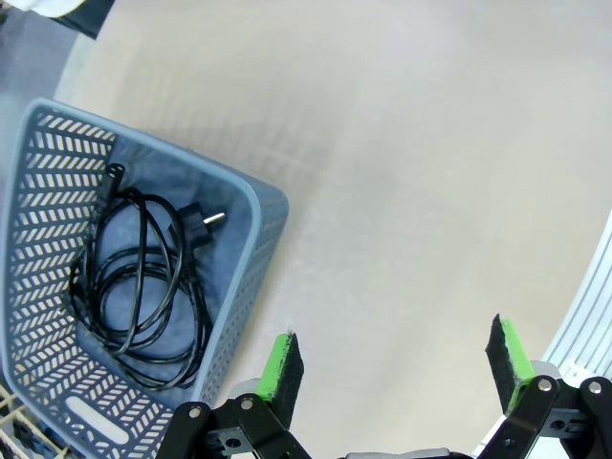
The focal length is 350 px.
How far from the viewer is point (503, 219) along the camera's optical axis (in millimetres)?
275

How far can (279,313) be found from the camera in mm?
316

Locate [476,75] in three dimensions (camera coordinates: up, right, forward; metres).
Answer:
(0.144, 0.154, 0.263)

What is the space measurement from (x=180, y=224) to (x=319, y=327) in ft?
0.51

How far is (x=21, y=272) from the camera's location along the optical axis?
24.7 centimetres

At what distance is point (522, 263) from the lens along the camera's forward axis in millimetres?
276

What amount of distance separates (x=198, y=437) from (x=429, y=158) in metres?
0.27

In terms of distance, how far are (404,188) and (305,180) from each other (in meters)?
0.09

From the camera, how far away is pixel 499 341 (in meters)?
0.11

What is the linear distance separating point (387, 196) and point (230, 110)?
162 mm

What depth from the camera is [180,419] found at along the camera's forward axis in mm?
87

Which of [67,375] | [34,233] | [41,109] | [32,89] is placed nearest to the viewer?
[41,109]

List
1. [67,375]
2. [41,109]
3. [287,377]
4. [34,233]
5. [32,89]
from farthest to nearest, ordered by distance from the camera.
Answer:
1. [32,89]
2. [67,375]
3. [34,233]
4. [41,109]
5. [287,377]

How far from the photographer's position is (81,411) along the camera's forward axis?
0.913ft

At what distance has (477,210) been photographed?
278 mm

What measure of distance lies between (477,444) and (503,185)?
0.28 meters

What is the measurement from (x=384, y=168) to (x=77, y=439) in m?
0.39

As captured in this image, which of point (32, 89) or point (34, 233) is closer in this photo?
point (34, 233)

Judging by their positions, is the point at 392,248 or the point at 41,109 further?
the point at 392,248

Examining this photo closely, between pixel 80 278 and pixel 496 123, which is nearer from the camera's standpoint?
pixel 496 123

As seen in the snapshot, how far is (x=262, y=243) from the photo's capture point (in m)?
0.21

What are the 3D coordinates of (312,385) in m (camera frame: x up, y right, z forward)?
(-0.149, 0.006, 0.320)

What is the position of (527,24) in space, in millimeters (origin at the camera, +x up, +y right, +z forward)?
(209, 220, 246)
